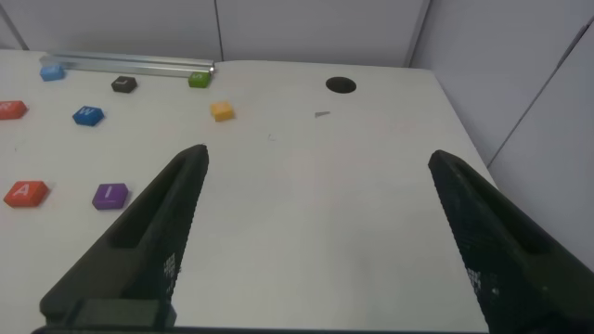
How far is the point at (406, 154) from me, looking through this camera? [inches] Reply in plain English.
The camera is separated from the point at (406, 154) by 17.9 inches.
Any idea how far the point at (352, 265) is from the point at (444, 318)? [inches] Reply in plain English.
The actual distance between the point at (352, 265) and the point at (444, 318) is close to 4.0 inches.
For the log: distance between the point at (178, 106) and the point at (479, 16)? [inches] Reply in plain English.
The direct distance between the point at (178, 106) and the point at (479, 16) works out to 20.5 inches.
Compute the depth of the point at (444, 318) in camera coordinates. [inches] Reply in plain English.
Measured from the camera, the point at (444, 318) is 11.6 inches away.
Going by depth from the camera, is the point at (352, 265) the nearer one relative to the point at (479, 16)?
yes
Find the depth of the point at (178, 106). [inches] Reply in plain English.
The depth of the point at (178, 106) is 20.2 inches.
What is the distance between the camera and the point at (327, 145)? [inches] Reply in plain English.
The depth of the point at (327, 145) is 18.2 inches.
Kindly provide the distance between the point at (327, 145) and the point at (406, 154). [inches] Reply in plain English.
A string stretched from the point at (327, 145) to the point at (406, 154) would measure 4.7 inches.
